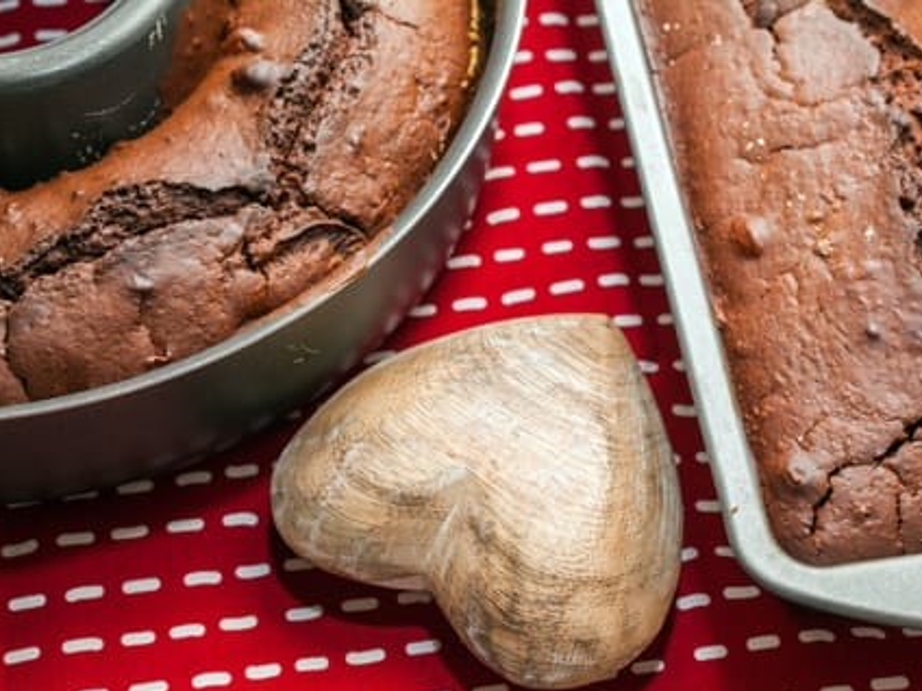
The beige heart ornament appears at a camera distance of 55.3 centimeters.
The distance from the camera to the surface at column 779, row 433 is 54.6 centimeters.
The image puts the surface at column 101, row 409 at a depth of 53.0 centimeters.
